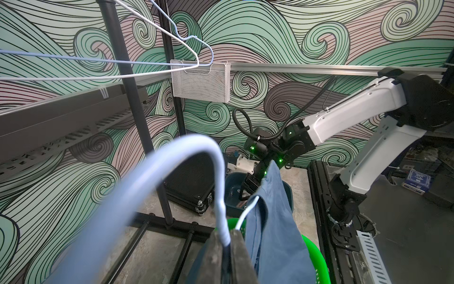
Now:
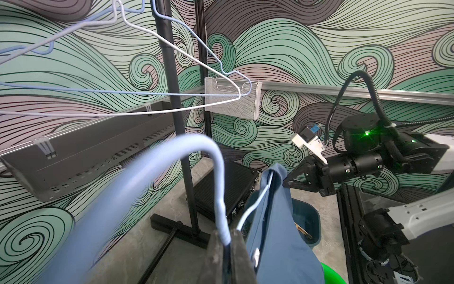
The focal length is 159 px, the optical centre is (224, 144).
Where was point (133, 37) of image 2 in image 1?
[75, 6]
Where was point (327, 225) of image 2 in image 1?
[299, 198]
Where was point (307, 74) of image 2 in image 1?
[273, 53]
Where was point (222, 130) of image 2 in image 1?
[195, 118]
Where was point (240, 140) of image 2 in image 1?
[214, 127]
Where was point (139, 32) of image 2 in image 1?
[83, 1]
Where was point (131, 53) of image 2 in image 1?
[74, 25]
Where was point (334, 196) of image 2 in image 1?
[305, 172]
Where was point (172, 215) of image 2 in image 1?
[143, 208]
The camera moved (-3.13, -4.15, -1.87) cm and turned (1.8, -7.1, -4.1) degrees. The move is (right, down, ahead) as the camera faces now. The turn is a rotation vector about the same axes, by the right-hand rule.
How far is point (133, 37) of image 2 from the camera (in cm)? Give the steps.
Same point in image 1: (75, 6)
Lens distortion: small, but non-square pixels can throw off triangulation
Depth by eye ≈ 50.0 cm
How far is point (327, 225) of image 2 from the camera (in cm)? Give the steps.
Same point in image 1: (299, 198)
Lens distortion: small, but non-square pixels can throw off triangulation
Depth by eye ≈ 58.9 cm
